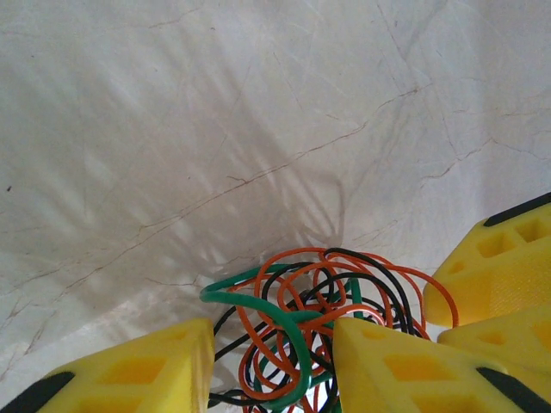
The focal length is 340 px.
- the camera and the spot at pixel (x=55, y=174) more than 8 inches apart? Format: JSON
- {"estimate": false}
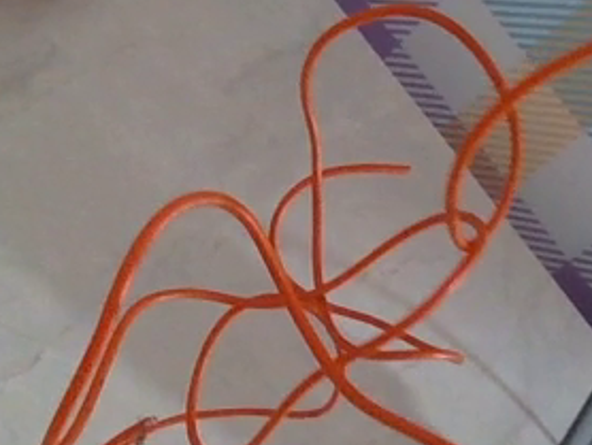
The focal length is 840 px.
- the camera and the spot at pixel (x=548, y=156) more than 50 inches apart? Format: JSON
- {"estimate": false}
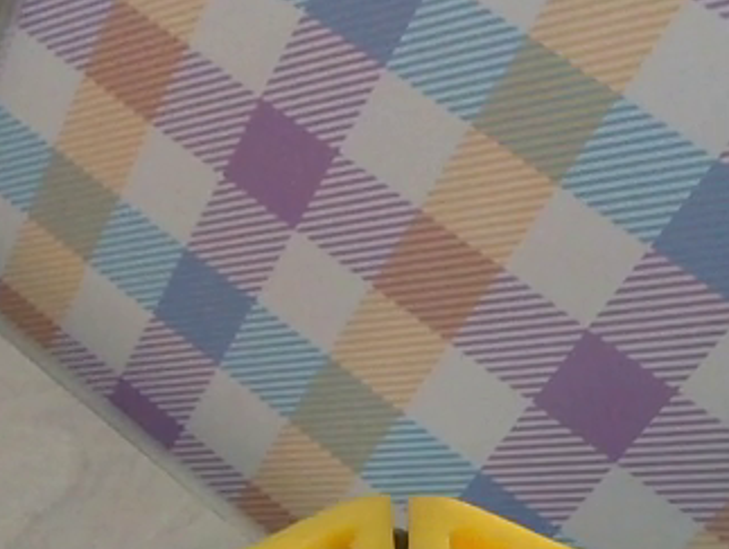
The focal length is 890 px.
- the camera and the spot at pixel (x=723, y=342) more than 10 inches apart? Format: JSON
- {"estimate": true}
